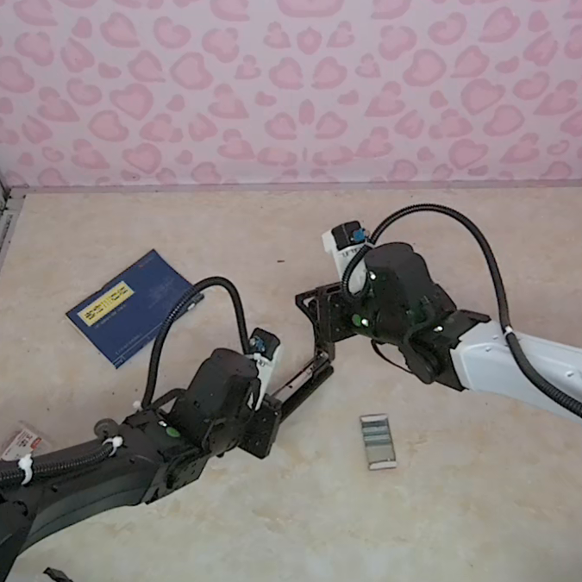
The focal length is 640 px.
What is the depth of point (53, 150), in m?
1.192
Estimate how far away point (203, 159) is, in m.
1.214
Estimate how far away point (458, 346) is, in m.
0.655
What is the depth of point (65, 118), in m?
1.131
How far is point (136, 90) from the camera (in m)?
1.096
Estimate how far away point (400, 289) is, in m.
0.707
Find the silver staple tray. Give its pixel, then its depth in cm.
(377, 435), 91.5 cm
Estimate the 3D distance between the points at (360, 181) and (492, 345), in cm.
67.3
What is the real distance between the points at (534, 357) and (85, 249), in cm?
80.4
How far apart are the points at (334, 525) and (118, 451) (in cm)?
39.6
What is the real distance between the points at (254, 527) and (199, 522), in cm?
7.2
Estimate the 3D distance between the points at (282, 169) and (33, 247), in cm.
47.8
